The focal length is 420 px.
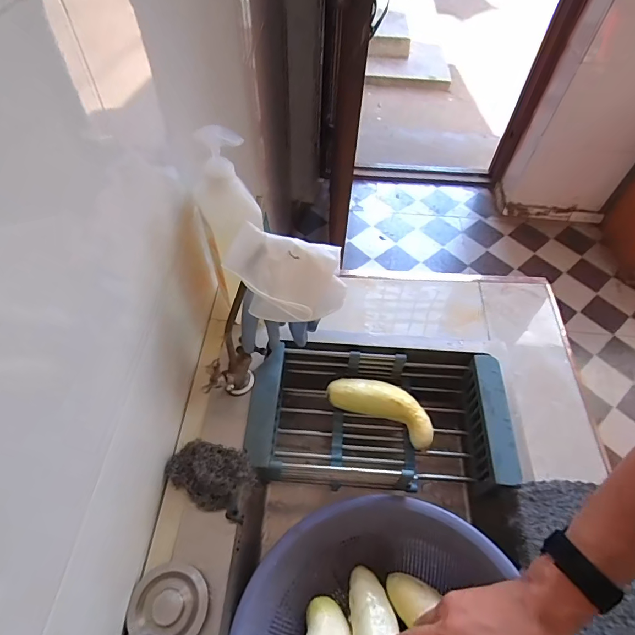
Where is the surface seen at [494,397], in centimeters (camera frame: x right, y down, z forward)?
(25.8, 11.6, 61.1)

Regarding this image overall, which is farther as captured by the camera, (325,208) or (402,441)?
(325,208)

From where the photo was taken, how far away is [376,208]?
1867 millimetres

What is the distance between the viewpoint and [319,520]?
1.920 feet

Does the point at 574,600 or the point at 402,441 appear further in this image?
the point at 402,441

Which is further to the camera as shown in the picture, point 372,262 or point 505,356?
point 372,262

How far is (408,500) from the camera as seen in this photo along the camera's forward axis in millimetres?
583

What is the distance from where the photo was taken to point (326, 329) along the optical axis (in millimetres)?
677

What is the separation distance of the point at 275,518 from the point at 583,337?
53.82 inches

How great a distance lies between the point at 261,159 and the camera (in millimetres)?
1674

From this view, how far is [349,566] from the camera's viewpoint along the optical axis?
0.617 metres

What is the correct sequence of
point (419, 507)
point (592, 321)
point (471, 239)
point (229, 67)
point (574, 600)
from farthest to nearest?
point (471, 239), point (592, 321), point (229, 67), point (419, 507), point (574, 600)

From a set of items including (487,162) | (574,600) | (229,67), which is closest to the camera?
(574,600)

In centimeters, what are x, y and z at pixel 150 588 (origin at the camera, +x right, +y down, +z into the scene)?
(-18.1, 29.4, 45.5)

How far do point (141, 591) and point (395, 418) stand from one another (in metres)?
0.389

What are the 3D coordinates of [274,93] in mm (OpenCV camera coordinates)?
(-158, -833, 1560)

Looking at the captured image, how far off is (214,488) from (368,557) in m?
0.279

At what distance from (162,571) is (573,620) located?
0.404 meters

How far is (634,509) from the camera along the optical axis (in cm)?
35.0

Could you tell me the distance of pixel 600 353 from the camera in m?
1.513

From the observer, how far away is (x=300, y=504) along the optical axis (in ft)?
2.486

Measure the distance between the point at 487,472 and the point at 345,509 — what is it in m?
0.204

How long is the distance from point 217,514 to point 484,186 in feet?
6.271
